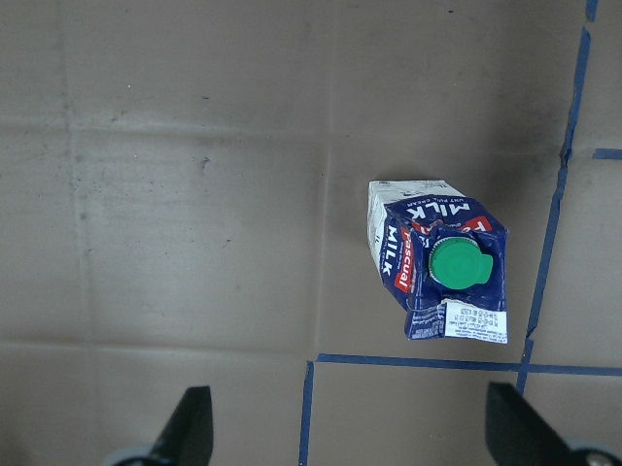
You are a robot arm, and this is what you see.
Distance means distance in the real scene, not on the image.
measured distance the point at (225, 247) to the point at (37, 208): 7.7 inches.
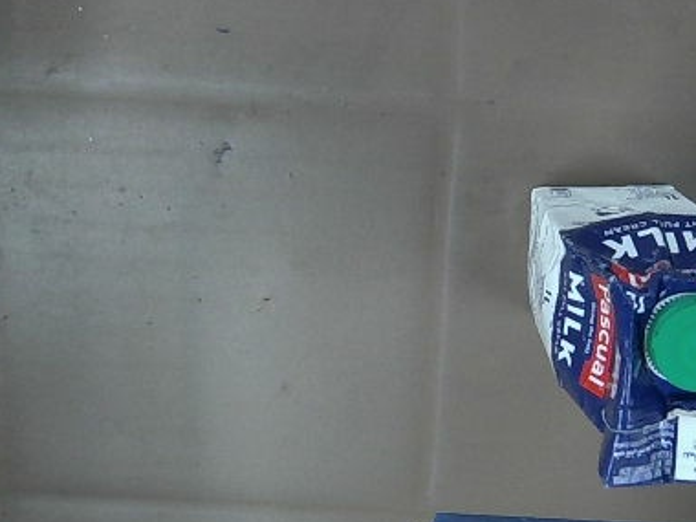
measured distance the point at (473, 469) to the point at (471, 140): 7.4 inches.
